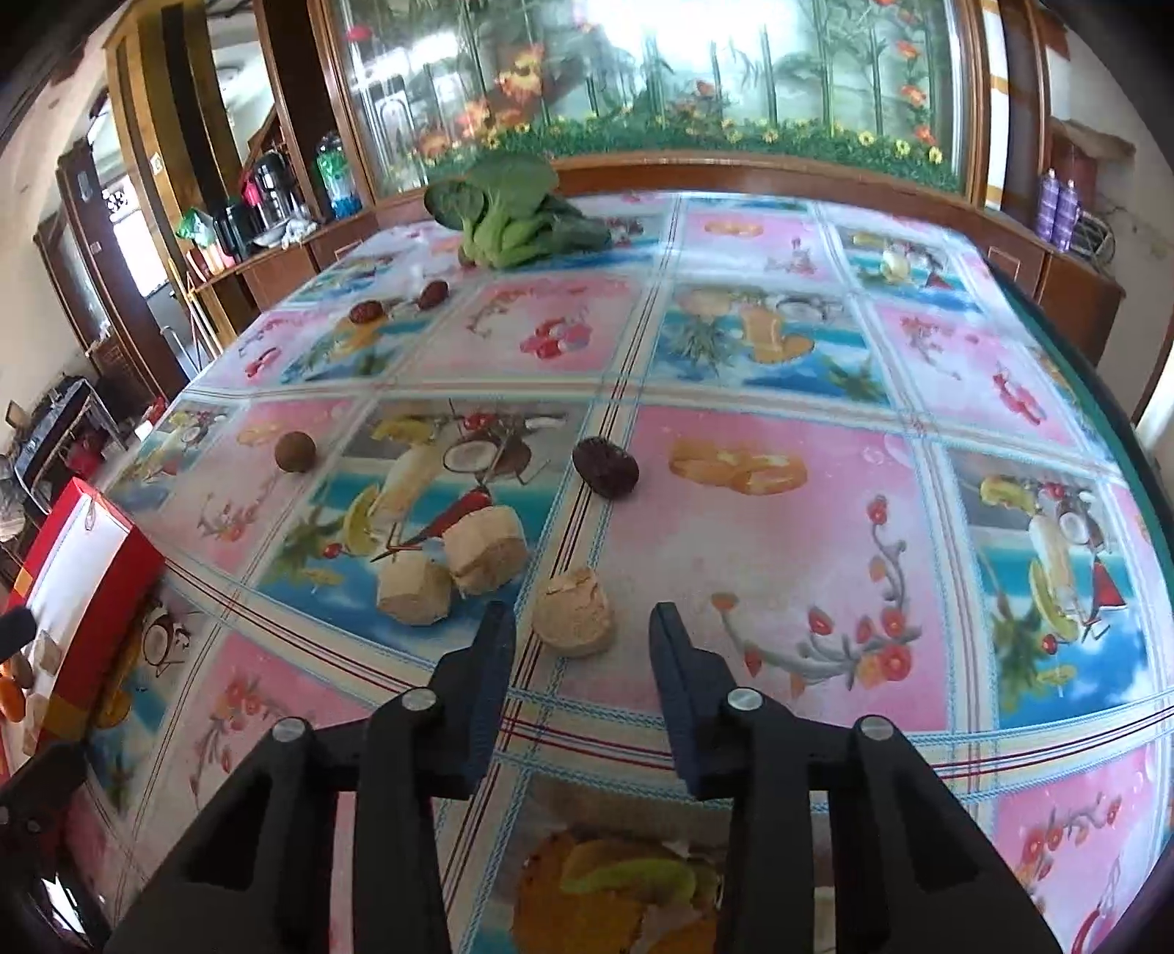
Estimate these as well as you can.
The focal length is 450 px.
Input: pos of the dark red date relative to cam, x right, y up, z backward, in centimeters
Output: 0.8, 1.0, -15.6
Input: From the gripper camera's point of view, where exactly is the green leafy vegetable? Please answer with x, y, z in centimeters using the axes x right, y up, z backward.
Output: -5.9, 22.8, -30.3
Input: With the camera at the origin and axes x right, y up, z backward, what are the coordinates of the tan chunk in centimeters?
Output: -0.2, -3.0, -11.4
